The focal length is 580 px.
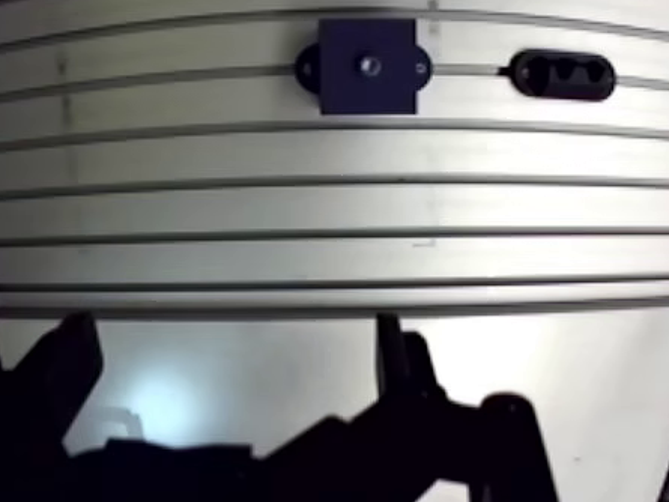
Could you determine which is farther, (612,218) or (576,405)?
(576,405)

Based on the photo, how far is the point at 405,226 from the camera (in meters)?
0.529

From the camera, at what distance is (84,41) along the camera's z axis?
0.477 m

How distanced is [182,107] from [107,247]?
0.157m

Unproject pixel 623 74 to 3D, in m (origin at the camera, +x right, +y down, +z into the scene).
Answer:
(0.276, -0.170, 0.485)

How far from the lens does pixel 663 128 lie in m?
0.498

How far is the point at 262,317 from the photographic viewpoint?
0.546 metres

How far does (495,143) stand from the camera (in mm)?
507

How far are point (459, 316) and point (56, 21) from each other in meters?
0.481

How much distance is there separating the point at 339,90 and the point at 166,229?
21.7cm

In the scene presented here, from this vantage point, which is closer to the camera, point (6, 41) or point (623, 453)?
point (6, 41)

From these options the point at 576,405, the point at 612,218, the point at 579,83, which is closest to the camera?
the point at 579,83

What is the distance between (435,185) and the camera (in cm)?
51.8

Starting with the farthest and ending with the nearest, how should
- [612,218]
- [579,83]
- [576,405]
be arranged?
[576,405]
[612,218]
[579,83]

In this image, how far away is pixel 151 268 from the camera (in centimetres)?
54.1

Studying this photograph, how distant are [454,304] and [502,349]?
2.73 inches

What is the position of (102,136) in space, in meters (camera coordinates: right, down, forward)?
(-0.220, -0.110, 0.510)

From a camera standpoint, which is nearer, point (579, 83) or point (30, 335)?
point (579, 83)

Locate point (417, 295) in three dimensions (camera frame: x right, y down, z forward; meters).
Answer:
(0.079, 0.043, 0.551)

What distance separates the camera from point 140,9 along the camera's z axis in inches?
18.48

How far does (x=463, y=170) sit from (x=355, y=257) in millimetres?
129

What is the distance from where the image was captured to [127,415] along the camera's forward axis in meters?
0.576

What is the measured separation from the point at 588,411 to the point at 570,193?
24.5 centimetres
